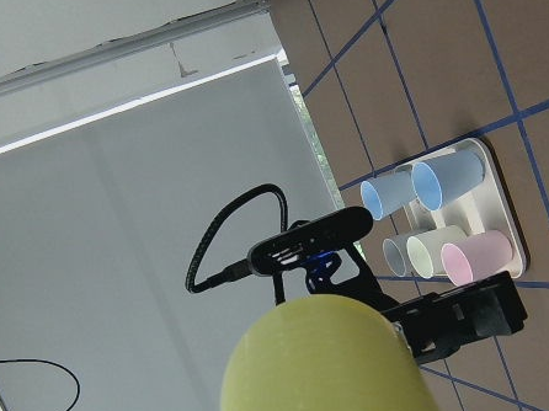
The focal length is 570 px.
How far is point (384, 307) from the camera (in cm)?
39.0
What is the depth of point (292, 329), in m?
0.177
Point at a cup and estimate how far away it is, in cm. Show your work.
Location: (476, 257)
Edges: (445, 266), (511, 247)
Apparent size = √((511 - 445)² + (266 - 247)²) = 69 px
Actual size ≈ 10.0 cm
Distance = focal length × actual size / apparent size = 570 × 10.0 / 69 = 82.6 cm
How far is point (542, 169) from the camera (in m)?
0.734
